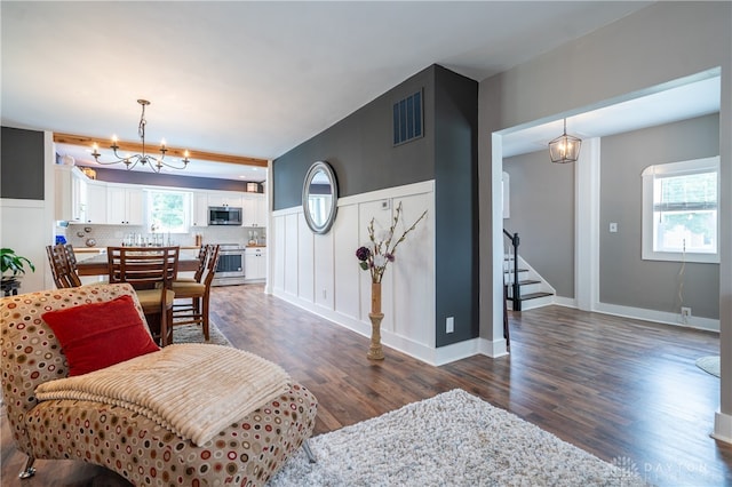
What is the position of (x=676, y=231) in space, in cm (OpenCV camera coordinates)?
(390, -15, 425)

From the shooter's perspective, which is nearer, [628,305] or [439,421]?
[439,421]

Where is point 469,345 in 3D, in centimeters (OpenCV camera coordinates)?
(96, 95, 314)

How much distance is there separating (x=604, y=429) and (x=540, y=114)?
2.27 m

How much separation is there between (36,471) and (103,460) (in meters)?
0.65

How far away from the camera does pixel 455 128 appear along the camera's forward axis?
3057 millimetres

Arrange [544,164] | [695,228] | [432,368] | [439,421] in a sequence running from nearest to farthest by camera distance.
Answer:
[439,421]
[432,368]
[695,228]
[544,164]

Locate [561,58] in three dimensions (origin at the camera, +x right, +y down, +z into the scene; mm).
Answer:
(1513, -1433, 2629)

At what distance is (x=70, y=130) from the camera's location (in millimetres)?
4617

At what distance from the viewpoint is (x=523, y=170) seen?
586cm

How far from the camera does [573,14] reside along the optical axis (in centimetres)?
226

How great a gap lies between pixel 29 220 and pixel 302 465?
529 cm

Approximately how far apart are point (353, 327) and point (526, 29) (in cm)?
320

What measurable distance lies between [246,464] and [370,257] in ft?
6.88

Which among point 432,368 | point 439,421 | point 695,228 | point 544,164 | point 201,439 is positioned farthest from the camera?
point 544,164

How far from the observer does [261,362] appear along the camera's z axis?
1.64 m

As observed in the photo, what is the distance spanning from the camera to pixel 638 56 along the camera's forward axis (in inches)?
87.0

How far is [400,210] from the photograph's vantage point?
3.26 metres

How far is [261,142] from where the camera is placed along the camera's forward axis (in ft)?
17.3

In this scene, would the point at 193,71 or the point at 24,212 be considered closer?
the point at 193,71

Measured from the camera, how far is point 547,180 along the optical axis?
5.50 m

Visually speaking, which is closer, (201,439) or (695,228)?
(201,439)

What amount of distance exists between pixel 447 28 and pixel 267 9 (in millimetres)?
1245
